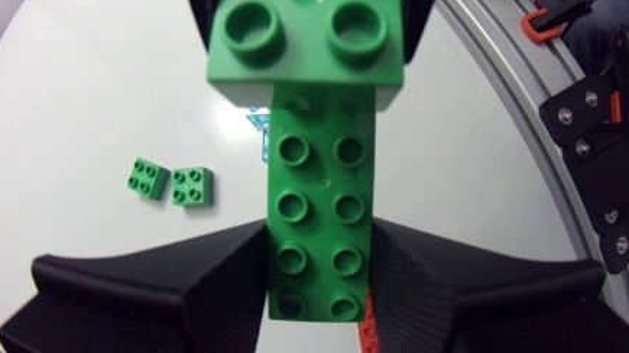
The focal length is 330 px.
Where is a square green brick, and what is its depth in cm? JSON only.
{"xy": [191, 191], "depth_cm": 25.8}
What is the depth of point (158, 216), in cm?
27.8
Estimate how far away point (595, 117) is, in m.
0.199
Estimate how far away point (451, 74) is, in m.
0.279
